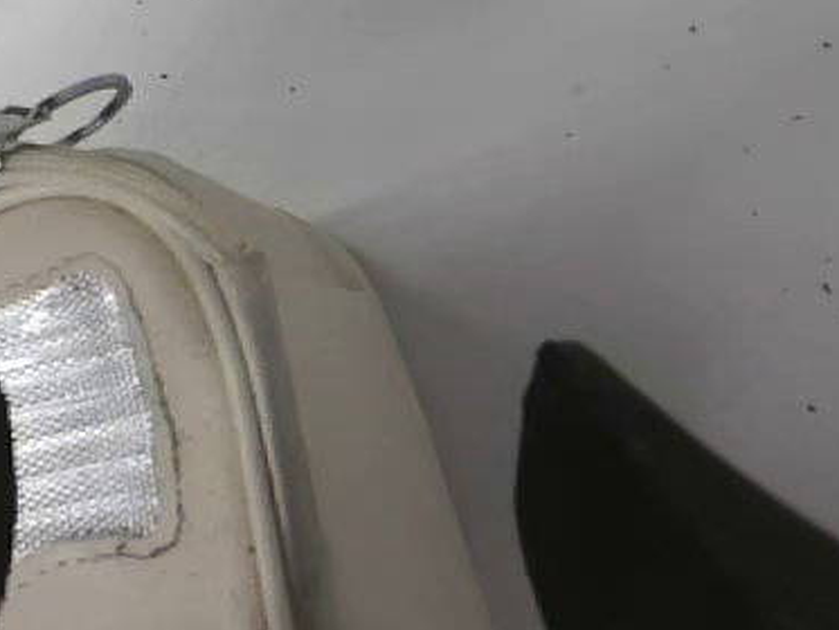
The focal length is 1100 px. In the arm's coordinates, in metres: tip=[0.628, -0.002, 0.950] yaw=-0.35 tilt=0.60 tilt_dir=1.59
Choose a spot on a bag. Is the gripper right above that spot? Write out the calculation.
Bag: pixel (241, 610)
Spot straight below the gripper: (420, 388)
Gap right in the image: about -0.018 m
Gap up in the image: about -0.030 m
Image right, in the arm's axes = (cos(yaw), sin(yaw)) = (cos(-0.35), sin(-0.35)) = (0.939, -0.343)
Image up, in the arm's axes = (-sin(yaw), cos(yaw)) = (0.343, 0.939)
Move = gap right * image right + gap up * image up = -0.018 * (0.939, -0.343) + (-0.030) * (0.343, 0.939) = (-0.027, -0.022) m
New position = tip + move = (0.628, -0.002) + (-0.027, -0.022) = (0.601, -0.024) m
Length of the move = sqrt((-0.027)^2 + (-0.022)^2) = 0.035 m
Lined up (within 0.02 m)? 0.035 >= 0.02, so no
